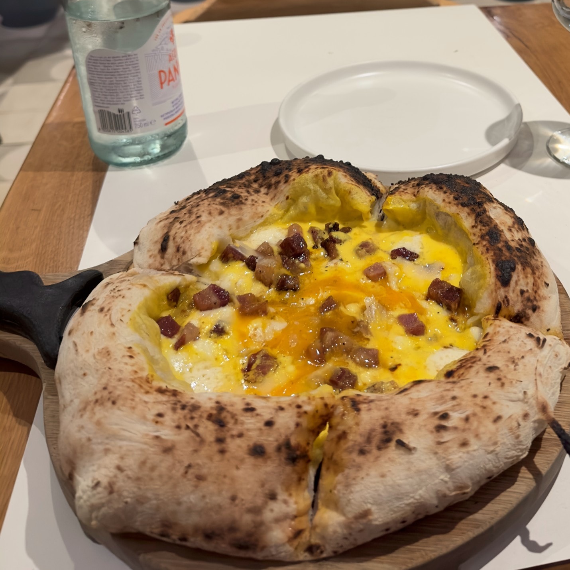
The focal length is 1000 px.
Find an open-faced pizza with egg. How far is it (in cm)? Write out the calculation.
Position in the image: (307, 360)
Edges: (59, 436), (554, 288)
Size in the image = √((554 - 59)² + (436 - 288)²) = 517 px
Actual size ≈ 25.8 cm
Depth = focal length · actual size / size in the image = 1000 · 25.8 / 517 = 49.9 cm
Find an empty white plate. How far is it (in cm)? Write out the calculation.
Position in the image: (402, 118)
Edges: (280, 114), (519, 123)
Size in the image = √((519 - 280)² + (123 - 114)²) = 239 px
Actual size ≈ 18.2 cm
Depth = focal length · actual size / size in the image = 1000 · 18.2 / 239 = 76.2 cm
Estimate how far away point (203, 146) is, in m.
0.750
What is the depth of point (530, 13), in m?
0.997
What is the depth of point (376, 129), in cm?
74.7
